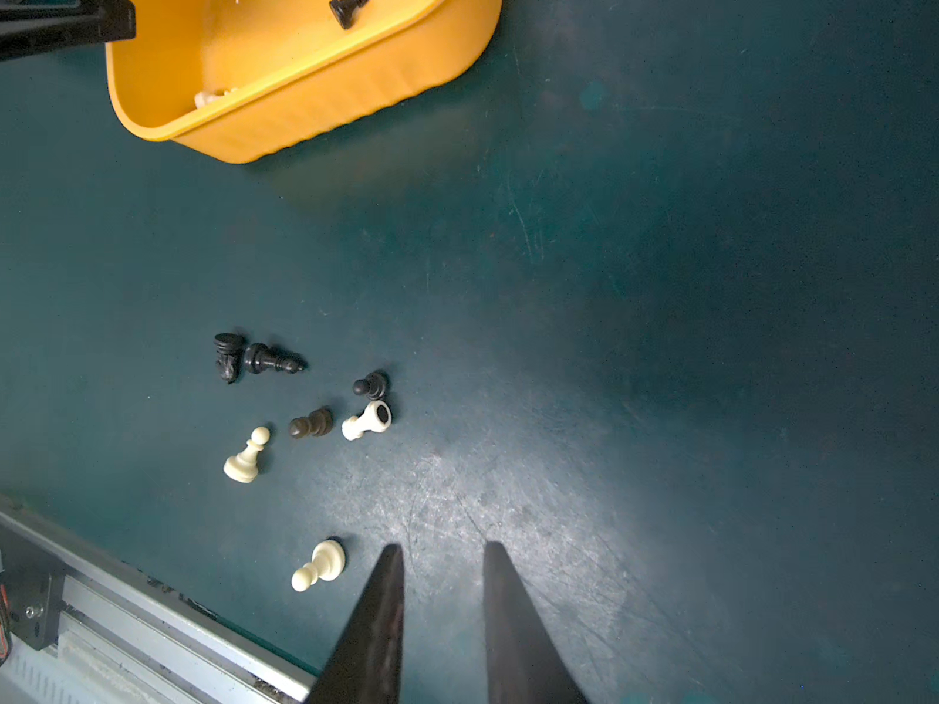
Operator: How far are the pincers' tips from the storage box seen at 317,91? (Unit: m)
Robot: 0.220 m.
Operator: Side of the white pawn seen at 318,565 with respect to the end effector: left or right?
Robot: Left.
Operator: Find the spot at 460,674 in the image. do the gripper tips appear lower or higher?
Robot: Higher.
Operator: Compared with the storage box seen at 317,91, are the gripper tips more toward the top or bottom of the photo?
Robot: Bottom.
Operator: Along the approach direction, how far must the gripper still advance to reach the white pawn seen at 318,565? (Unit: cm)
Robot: 9.5 cm.
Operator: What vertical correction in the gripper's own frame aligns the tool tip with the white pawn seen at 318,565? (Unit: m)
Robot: 0.130 m down.
